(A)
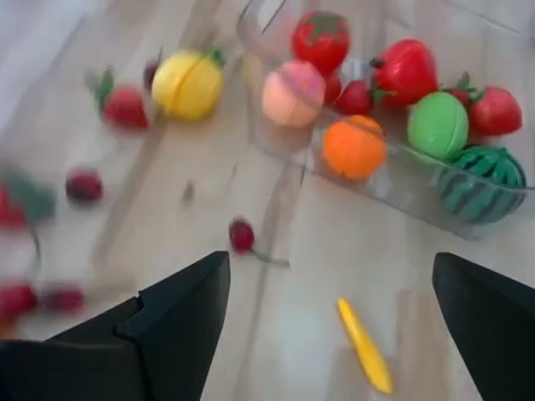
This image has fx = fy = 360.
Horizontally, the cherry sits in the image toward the left.
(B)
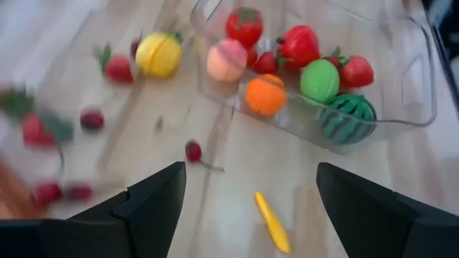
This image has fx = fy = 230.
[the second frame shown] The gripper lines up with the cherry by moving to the left.
